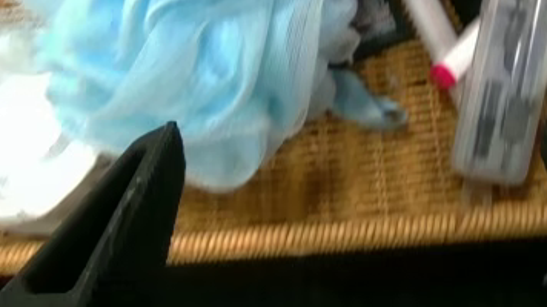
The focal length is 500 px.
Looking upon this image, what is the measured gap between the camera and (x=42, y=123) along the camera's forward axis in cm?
26.6

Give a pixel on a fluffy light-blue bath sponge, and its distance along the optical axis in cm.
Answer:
[172, 20], 17.4 cm

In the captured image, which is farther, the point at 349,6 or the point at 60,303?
the point at 349,6

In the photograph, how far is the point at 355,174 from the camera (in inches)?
9.99

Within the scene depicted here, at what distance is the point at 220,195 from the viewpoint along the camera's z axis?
0.864 feet

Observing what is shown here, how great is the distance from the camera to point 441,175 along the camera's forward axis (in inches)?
9.69

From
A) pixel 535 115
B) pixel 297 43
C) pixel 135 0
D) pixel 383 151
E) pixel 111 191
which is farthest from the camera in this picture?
pixel 383 151

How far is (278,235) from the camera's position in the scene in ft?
0.633

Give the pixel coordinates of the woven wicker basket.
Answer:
(300,220)

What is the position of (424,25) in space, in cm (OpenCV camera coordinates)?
(8.0, -6.7, 25.3)

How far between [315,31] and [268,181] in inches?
3.67

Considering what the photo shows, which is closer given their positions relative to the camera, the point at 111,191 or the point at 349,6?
the point at 111,191

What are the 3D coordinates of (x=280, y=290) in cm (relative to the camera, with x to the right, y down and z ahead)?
(0.4, 7.0, 25.3)

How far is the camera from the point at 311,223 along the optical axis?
252mm

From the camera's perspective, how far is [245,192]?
0.262 metres

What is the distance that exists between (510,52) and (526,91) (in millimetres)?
19

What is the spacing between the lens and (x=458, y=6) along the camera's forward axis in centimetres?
24.9

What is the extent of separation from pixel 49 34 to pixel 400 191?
0.556ft

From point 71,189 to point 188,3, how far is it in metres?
0.112
